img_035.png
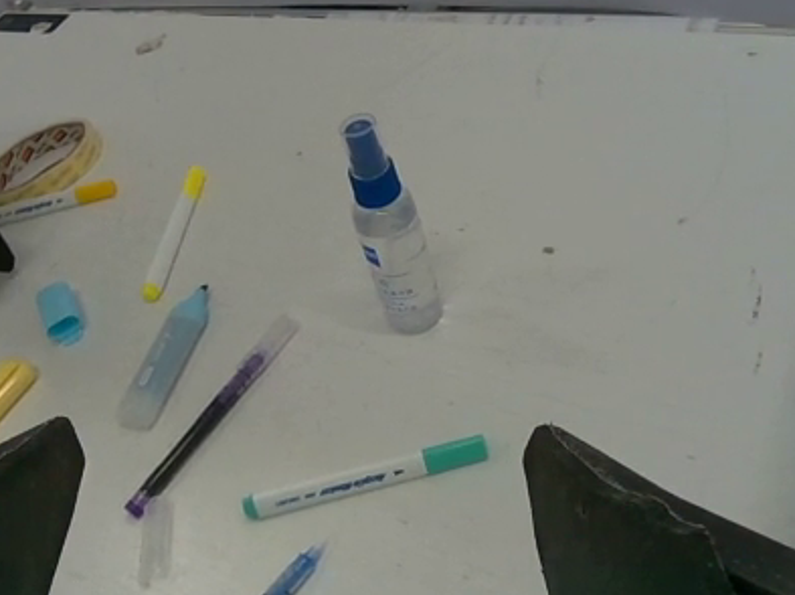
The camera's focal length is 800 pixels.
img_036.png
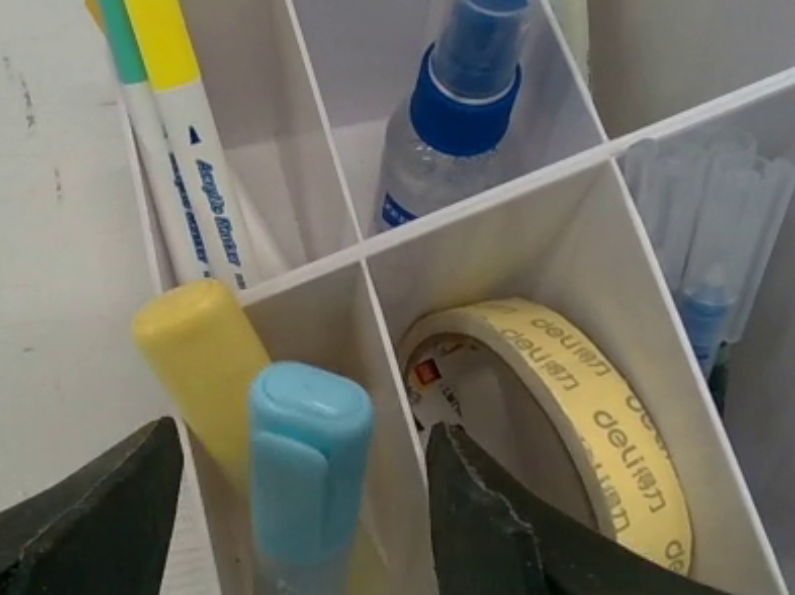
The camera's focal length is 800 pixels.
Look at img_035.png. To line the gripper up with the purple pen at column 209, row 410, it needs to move 6.4cm left.
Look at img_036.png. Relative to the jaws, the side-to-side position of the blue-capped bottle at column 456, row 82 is 3.1cm right.
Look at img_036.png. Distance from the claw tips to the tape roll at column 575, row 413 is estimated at 5.7cm.
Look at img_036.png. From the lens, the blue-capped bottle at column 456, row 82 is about 16.3cm away.
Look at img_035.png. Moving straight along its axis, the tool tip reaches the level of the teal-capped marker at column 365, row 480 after 11.5cm.
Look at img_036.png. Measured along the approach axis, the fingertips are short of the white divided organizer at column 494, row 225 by 4.9cm.
